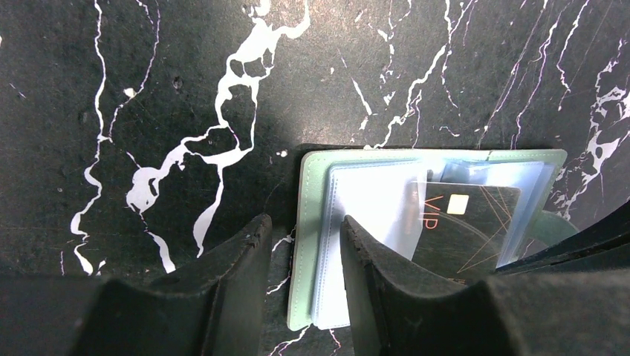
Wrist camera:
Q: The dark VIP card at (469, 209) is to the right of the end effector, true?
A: Yes
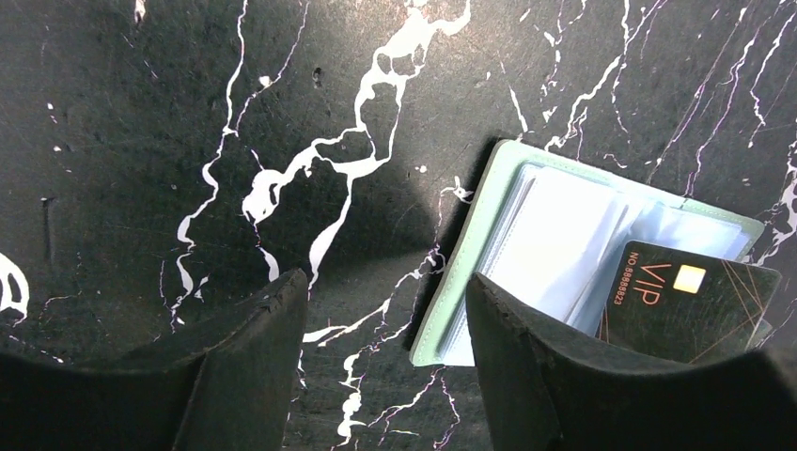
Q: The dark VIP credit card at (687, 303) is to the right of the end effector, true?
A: Yes
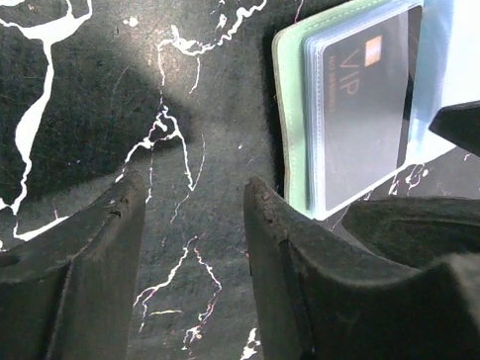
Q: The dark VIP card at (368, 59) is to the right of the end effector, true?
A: Yes
